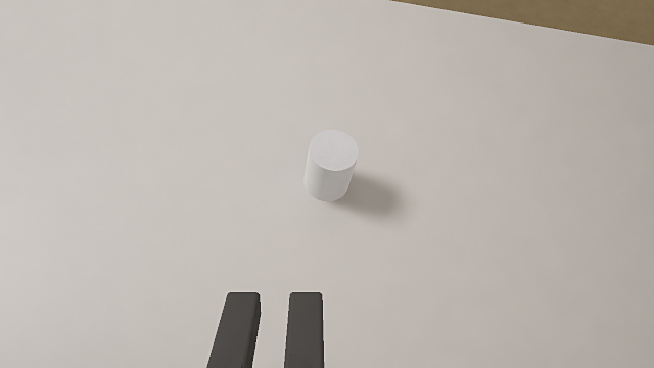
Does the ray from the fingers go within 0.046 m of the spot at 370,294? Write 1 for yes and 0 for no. 0
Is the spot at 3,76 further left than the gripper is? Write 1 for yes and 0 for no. 1
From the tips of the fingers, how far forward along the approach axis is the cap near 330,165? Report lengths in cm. 11.3
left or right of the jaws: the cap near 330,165 right
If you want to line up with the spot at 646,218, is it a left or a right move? right
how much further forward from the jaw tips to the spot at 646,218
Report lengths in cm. 14.0
